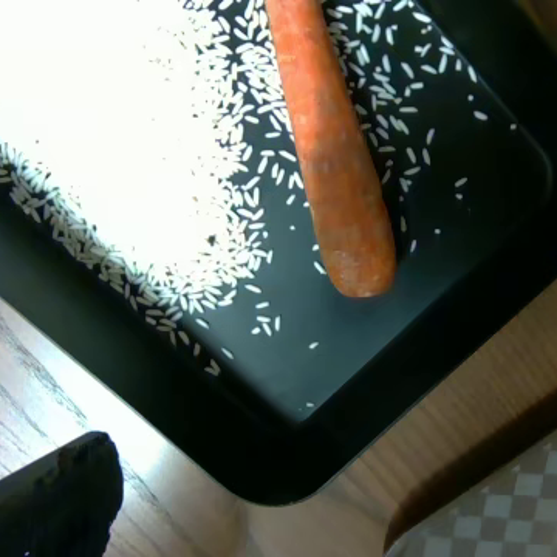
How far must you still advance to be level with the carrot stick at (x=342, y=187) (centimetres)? 10.5
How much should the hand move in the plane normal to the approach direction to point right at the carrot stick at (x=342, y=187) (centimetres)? left 0.2, up 2.3
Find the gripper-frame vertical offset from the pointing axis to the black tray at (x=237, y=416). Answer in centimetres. down 7.6
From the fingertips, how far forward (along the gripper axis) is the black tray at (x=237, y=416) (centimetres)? 9.7
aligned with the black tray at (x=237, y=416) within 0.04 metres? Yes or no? No
